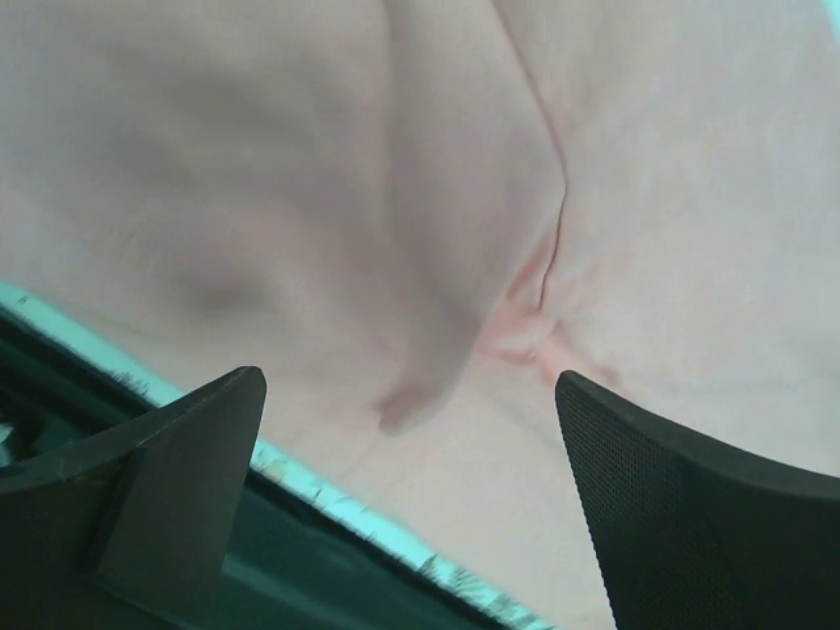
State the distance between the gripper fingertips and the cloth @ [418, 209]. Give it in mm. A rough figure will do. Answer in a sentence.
Distance is 58 mm.
